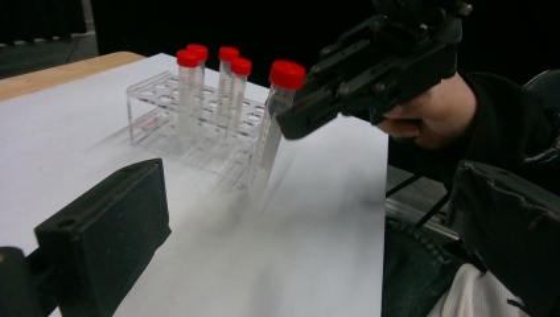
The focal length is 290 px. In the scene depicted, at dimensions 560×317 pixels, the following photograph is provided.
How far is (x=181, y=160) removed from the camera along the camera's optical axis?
0.346 m

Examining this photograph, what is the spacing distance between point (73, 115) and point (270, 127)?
1.049 feet

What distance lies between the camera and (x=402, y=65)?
0.587 ft

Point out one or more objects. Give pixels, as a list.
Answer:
- clear acrylic rack (192, 130)

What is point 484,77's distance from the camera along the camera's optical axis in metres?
0.247

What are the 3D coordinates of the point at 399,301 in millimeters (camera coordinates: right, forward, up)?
(120, 287, -144)

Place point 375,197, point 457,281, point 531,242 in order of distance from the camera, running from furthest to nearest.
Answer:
point 375,197
point 457,281
point 531,242

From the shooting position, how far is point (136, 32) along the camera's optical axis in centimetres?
136.6

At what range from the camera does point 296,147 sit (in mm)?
423

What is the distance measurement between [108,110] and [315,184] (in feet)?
0.997

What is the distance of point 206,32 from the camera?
115.0cm

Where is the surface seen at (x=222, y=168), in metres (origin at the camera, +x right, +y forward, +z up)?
(-0.069, 0.346, -0.011)

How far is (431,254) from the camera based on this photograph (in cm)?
33.0

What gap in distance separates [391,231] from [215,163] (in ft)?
0.767

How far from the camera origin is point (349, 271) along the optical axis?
10.40 inches

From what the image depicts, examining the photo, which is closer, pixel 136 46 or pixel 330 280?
pixel 330 280

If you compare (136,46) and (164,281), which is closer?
(164,281)

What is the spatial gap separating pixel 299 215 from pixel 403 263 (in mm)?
129
